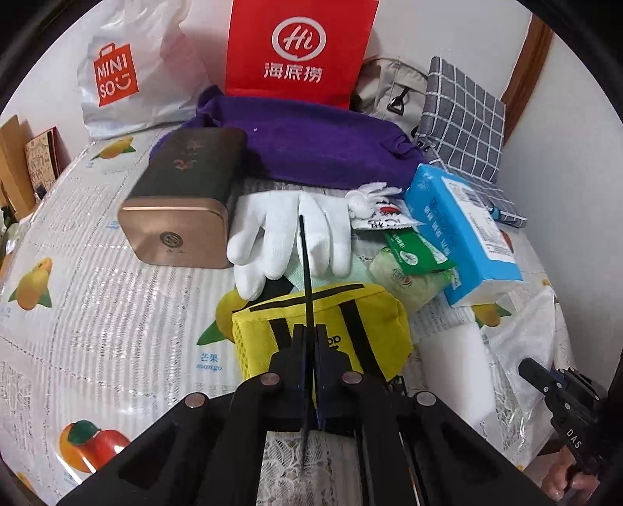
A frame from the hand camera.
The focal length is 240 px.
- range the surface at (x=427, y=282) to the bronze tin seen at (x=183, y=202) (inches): 7.2
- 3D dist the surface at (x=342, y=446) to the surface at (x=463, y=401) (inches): 3.5
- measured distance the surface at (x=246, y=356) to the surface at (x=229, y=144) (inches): 6.4
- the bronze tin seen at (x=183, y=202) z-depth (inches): 5.0
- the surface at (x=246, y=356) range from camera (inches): 4.9
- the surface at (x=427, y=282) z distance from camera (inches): 6.7
